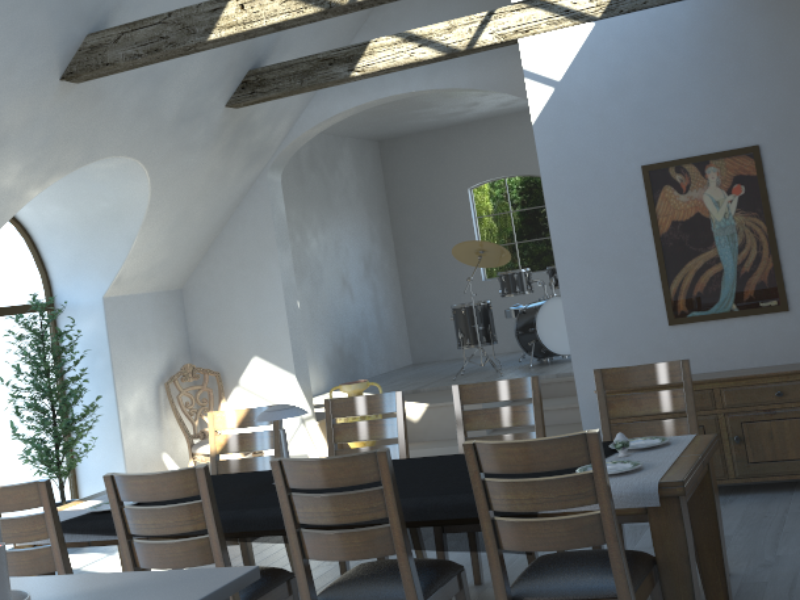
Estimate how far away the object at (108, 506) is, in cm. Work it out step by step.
Edges: (90, 507), (133, 505)
True size ≈ 19.7 cm
Apparent size = √((133 − 90)² + (507 − 505)²) = 43 px
Focal length ≈ 1160 px
Depth = focal length × true size / apparent size = 1160 × 19.7 / 43 = 531.4 cm
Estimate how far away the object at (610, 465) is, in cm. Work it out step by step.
Edges: (578, 467), (639, 469)
True size ≈ 23.2 cm
Apparent size = √((639 − 578)² + (469 − 467)²) = 61 px
Depth = focal length × true size / apparent size = 1160 × 23.2 / 61 = 441.2 cm
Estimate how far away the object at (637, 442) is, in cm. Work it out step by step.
Edges: (610, 442), (669, 442)
True size ≈ 24.8 cm
Apparent size = 669 − 610 = 59 px
Depth = focal length × true size / apparent size = 1160 × 24.8 / 59 = 487.6 cm
